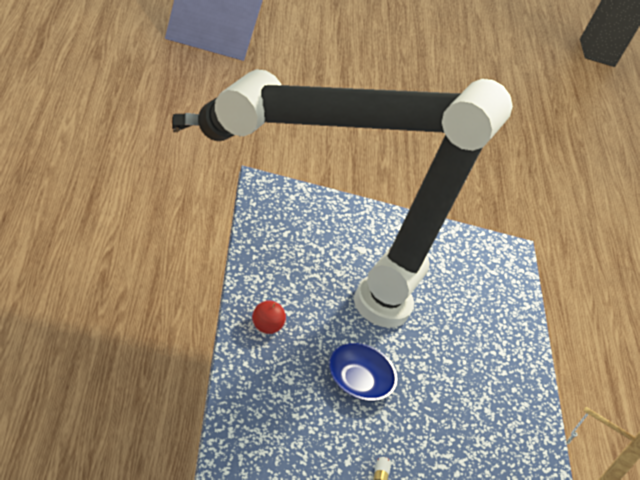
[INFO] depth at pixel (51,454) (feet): 8
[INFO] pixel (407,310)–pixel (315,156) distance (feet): 5
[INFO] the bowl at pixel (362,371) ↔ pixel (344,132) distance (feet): 6
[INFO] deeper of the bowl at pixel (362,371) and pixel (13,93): pixel (13,93)
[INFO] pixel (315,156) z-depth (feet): 12
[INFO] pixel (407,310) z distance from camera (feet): 7
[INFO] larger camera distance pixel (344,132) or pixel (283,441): pixel (344,132)
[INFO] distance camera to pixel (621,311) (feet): 11
